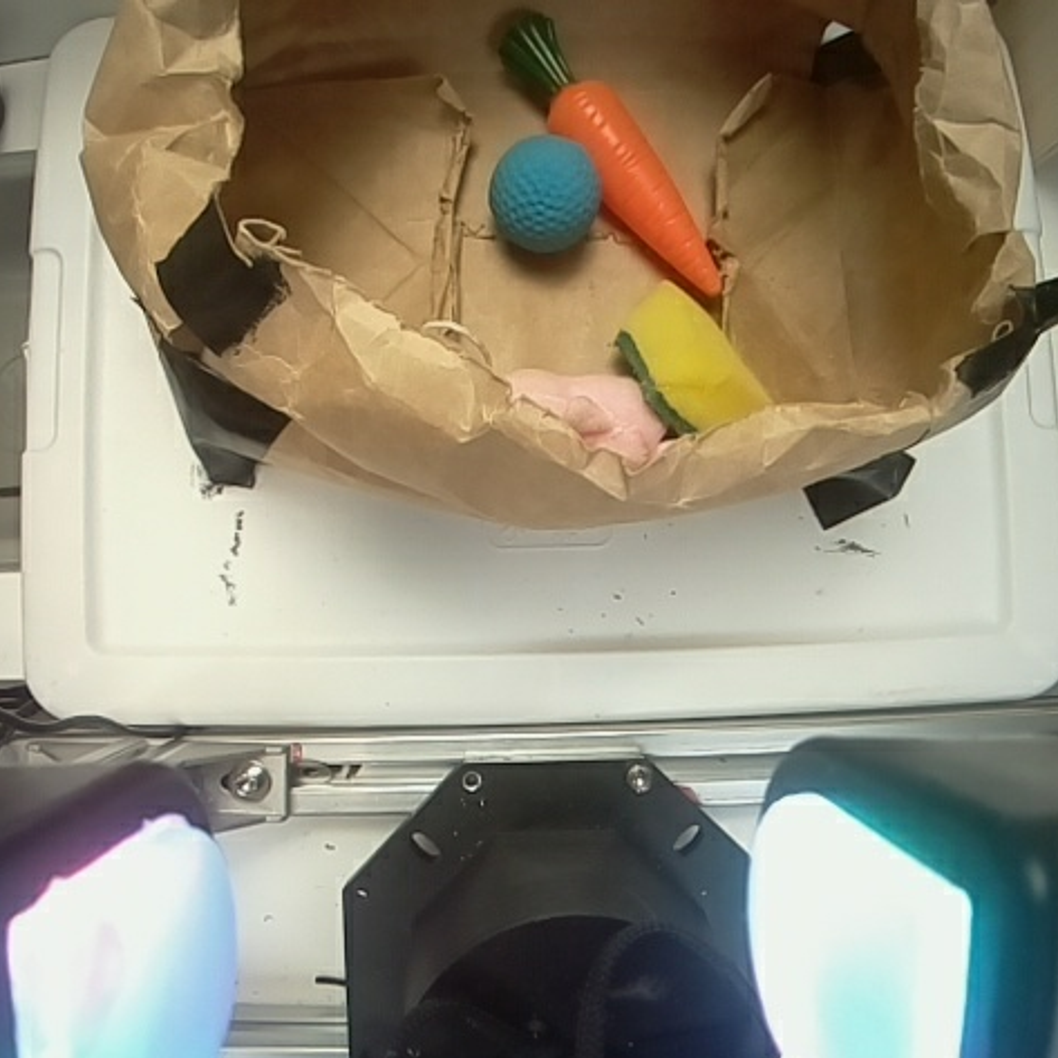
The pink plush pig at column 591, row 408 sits 24.7 centimetres from the camera.
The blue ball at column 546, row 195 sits 25.7 centimetres from the camera.
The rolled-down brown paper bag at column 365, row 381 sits 16.6 centimetres from the camera.
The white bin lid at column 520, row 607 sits 27.9 centimetres from the camera.
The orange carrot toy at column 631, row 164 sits 27.1 centimetres from the camera.
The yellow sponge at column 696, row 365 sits 24.7 centimetres from the camera.
